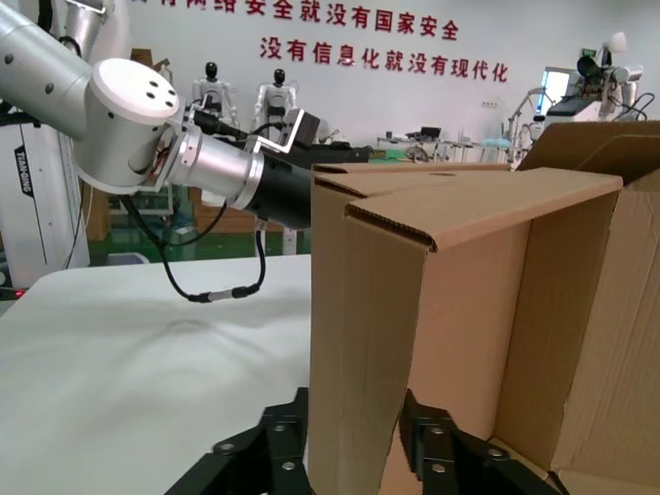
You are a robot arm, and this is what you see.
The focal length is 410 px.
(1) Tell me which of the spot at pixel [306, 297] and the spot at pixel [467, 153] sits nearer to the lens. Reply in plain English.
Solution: The spot at pixel [306, 297] is the nearer one.
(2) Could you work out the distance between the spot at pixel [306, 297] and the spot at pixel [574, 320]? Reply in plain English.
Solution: Around 17.1 inches, point to point.
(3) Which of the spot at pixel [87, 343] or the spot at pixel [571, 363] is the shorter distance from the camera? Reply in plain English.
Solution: The spot at pixel [571, 363] is closer.
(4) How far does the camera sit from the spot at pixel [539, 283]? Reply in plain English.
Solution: 12.3 inches, roughly.
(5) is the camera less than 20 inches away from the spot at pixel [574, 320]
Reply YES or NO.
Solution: YES.
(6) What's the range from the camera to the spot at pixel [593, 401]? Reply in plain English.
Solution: About 11.9 inches from the camera.
